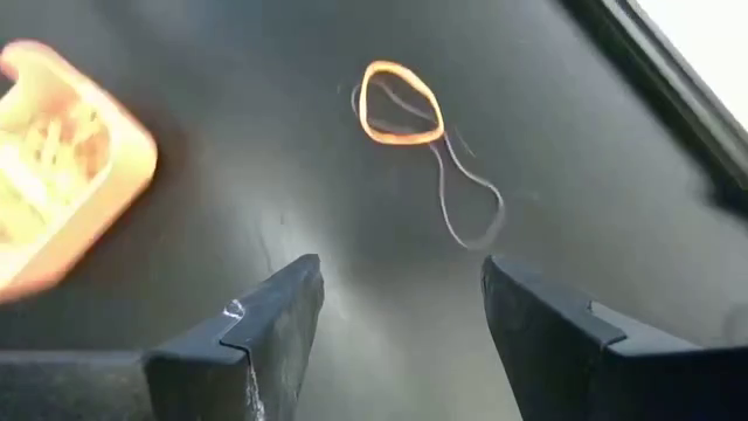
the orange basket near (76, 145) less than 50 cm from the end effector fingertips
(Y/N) Y.
